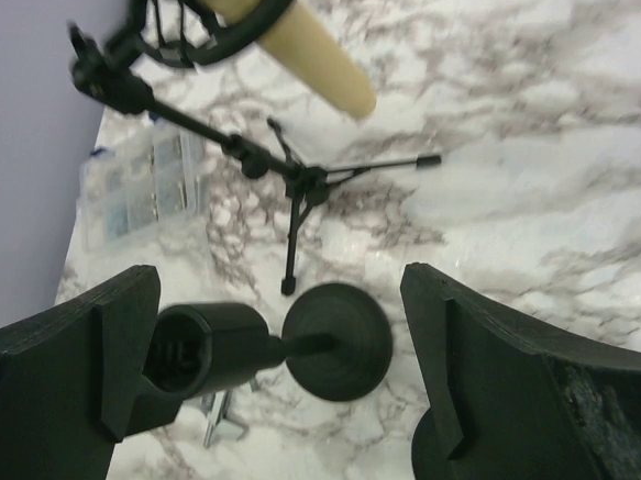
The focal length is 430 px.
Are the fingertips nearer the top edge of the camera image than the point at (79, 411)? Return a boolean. True
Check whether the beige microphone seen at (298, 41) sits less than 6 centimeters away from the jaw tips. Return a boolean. False
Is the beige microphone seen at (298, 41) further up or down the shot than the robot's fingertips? Up
